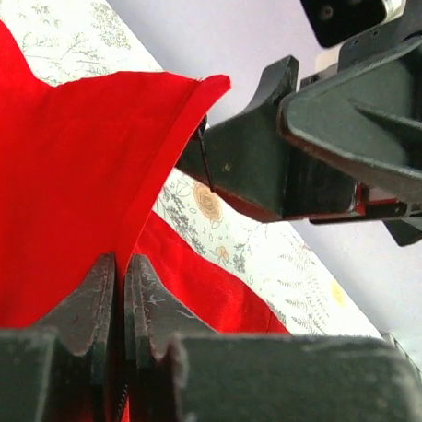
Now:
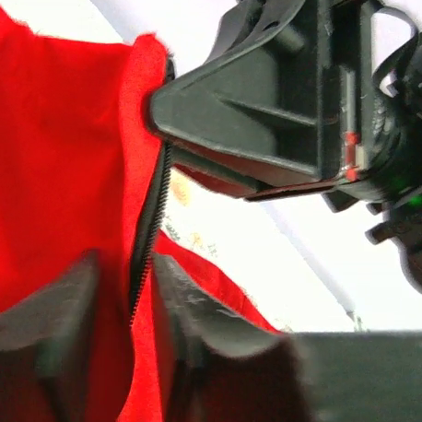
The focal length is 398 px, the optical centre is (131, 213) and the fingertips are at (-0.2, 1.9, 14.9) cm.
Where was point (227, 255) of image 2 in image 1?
[255, 271]
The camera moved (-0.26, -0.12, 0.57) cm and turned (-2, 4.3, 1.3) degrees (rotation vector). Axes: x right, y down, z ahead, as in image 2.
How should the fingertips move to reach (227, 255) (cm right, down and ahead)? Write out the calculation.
In image 1: (255, 271)
Lens distortion: small
Without the rotation = (255, 271) rotated by (2, -4.3, -1.3) degrees = (224, 253)
Disparity in x = 224 - 227 = -3 px, too small to triangulate
Depth ≈ 37.1 cm
Right of the camera = (x - centre x) · depth / focal length = (227 - 131) · 37.1 / 398 = 8.9 cm
Down from the camera = (y - centre y) · depth / focal length = (255 - 213) · 37.1 / 398 = 3.9 cm
Offset = (right, down, depth) - fingertips = (8.9, 3.9, 37.1) - (-0.2, 1.9, 14.9) = (9.1, 2.0, 22.2) cm
Between the fingers? no
